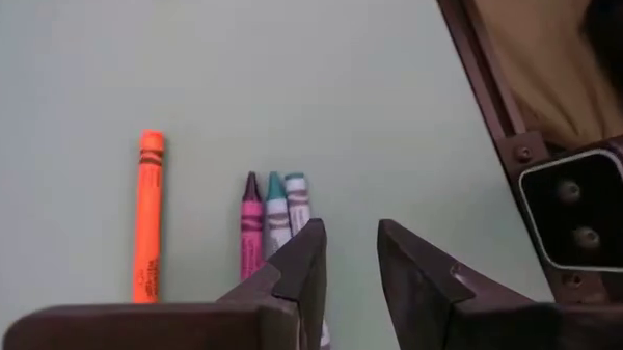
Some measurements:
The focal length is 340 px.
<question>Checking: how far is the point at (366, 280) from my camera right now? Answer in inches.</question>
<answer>The depth is 6.2 inches.</answer>
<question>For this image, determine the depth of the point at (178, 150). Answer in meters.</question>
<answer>0.160 meters, roughly.</answer>
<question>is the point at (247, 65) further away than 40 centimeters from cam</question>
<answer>no</answer>
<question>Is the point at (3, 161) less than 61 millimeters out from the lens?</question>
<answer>no</answer>
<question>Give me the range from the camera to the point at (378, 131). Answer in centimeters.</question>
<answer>Close to 17.2 centimeters.</answer>
